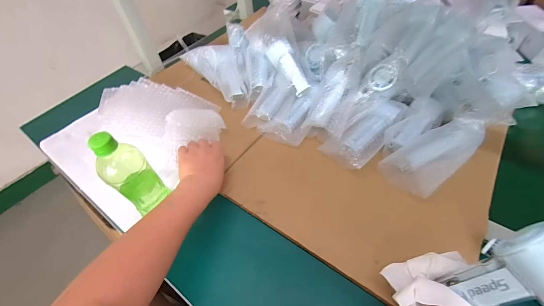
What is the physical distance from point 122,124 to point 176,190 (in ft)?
0.832

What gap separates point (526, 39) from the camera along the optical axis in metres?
0.697

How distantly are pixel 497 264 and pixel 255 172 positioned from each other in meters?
0.381

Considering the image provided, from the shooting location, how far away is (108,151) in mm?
355

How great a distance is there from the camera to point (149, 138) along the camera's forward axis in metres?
0.549

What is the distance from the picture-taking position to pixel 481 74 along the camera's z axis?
57.5 centimetres

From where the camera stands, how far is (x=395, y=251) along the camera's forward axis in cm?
39.6

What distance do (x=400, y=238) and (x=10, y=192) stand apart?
1749 mm

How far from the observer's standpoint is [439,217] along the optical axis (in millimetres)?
408

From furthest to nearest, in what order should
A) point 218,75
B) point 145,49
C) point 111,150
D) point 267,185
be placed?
point 145,49
point 218,75
point 267,185
point 111,150

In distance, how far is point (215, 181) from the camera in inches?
18.25

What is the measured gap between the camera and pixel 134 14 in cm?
66.8

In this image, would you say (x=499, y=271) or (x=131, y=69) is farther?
(x=131, y=69)

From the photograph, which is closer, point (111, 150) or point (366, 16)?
point (111, 150)

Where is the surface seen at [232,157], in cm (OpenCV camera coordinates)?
(-8.4, 1.0, 54.9)

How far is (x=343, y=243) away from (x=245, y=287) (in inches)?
7.09

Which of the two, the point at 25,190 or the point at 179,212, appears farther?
the point at 25,190

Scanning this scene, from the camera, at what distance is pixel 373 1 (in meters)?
0.565

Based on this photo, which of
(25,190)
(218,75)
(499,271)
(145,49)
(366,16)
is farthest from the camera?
(25,190)

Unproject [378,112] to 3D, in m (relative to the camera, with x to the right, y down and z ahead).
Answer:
(0.218, -0.083, 0.535)

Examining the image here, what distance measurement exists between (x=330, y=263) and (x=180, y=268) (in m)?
0.247

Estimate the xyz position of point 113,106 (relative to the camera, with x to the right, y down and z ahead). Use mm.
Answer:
(-363, -106, 594)
